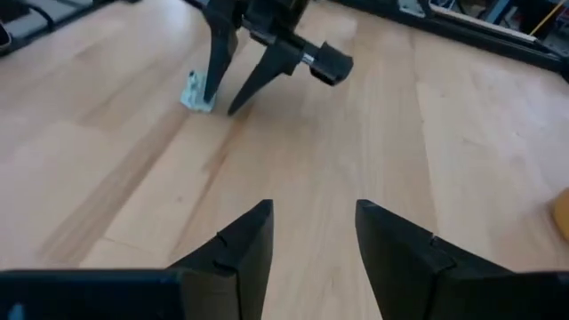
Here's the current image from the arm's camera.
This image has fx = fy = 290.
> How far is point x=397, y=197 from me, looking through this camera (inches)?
9.9 in or so.
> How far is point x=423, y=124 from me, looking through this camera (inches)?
13.1 in or so.
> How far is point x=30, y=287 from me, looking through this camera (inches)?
1.4 in or so.
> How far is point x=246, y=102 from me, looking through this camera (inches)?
11.5 in or so.
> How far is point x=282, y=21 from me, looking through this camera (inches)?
9.6 in or so.
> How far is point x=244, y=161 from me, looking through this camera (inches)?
9.5 in or so.
